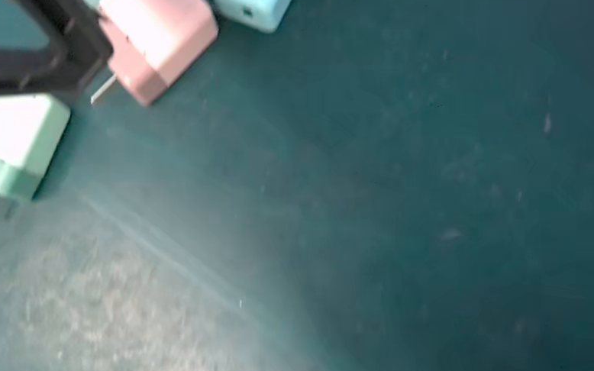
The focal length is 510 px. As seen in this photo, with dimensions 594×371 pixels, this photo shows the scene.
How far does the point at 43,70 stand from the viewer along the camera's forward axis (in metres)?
0.108

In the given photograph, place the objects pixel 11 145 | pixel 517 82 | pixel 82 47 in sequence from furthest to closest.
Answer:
pixel 517 82 > pixel 11 145 > pixel 82 47

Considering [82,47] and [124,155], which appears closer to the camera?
[82,47]

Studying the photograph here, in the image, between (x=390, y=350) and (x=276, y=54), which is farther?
(x=276, y=54)

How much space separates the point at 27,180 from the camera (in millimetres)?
205

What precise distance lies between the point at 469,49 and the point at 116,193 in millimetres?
149

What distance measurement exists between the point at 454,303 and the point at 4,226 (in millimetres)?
188

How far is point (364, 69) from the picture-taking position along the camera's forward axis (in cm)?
22.2

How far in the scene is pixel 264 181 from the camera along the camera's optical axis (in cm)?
21.6

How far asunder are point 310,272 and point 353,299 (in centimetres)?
1.7

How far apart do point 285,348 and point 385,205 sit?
0.205ft

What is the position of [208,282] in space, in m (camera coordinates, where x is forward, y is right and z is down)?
(0.210, -0.036, 0.036)

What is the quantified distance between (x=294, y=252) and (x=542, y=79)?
10.5 cm

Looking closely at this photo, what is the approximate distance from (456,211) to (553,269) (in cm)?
3.2

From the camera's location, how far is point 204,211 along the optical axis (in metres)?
0.215

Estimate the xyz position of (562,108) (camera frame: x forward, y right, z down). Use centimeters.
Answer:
(21.7, 8.7, -2.6)

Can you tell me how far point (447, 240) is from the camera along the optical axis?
0.690 feet

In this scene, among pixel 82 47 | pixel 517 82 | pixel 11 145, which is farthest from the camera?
pixel 517 82

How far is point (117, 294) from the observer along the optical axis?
0.210 metres

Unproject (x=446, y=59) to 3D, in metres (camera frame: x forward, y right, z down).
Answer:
(0.222, 0.053, -0.045)

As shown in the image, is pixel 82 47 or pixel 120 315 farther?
pixel 120 315

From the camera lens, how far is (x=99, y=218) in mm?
216

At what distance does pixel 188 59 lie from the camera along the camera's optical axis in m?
0.215
